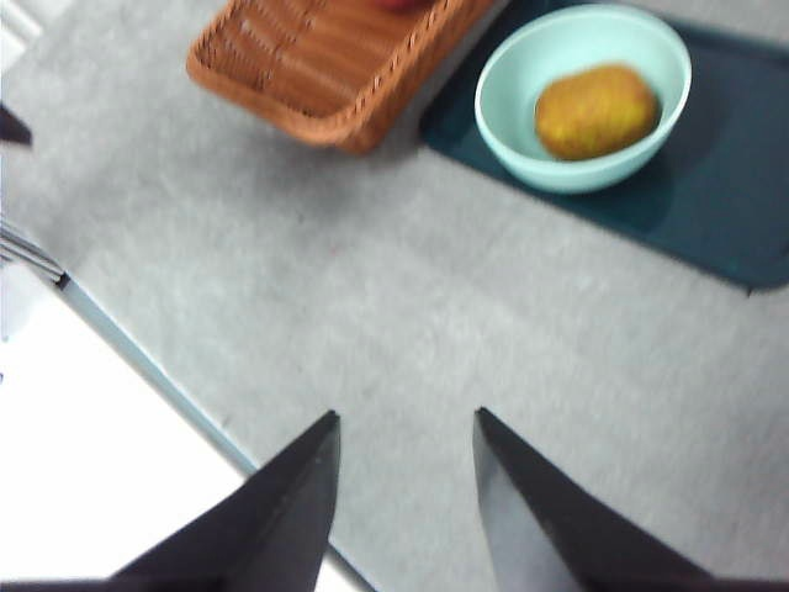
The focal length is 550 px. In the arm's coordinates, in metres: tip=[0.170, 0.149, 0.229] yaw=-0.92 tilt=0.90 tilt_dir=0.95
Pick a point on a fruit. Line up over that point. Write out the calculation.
Fruit: at (594, 111)
Going straight down, the gripper lands at: (537, 519)
Gap right in the image ≈ 0.062 m
Gap up in the image ≈ 0.219 m
Image right, in the arm's axes = (cos(yaw), sin(yaw)) = (cos(-0.92), sin(-0.92)) = (0.606, -0.796)
Image up, in the arm's axes = (-sin(yaw), cos(yaw)) = (0.796, 0.606)
Move = gap right × image right + gap up × image up = 0.062 × (0.606, -0.796) + 0.219 × (0.796, 0.606) = (0.212, 0.083) m
Goal = tip + move = (0.170, 0.149) + (0.212, 0.083) = (0.382, 0.232) m
Distance to move = √(0.212² + 0.083²) = 0.228 m
Lined up before the move (within 0.02 m)? 0.228 ≥ 0.02, so no
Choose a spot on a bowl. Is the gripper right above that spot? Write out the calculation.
Bowl: at (518, 74)
Going straight down, the gripper lands at: (537, 519)
Gap right in the image ≈ 0.021 m (measured parallel to the ground, though from here the point appears left of the landing spot)
Gap up in the image ≈ 0.270 m
Image right, in the arm's axes = (cos(yaw), sin(yaw)) = (cos(-0.92), sin(-0.92)) = (0.606, -0.796)
Image up, in the arm's axes = (-sin(yaw), cos(yaw)) = (0.796, 0.606)
Move = gap right × image right + gap up × image up = 0.021 × (0.606, -0.796) + 0.270 × (0.796, 0.606) = (0.228, 0.147) m
Goal = tip + move = (0.170, 0.149) + (0.228, 0.147) = (0.398, 0.296) m
Distance to move = √(0.228² + 0.147²) = 0.271 m
Lined up (within 0.02 m)? 0.271 ≥ 0.02, so no
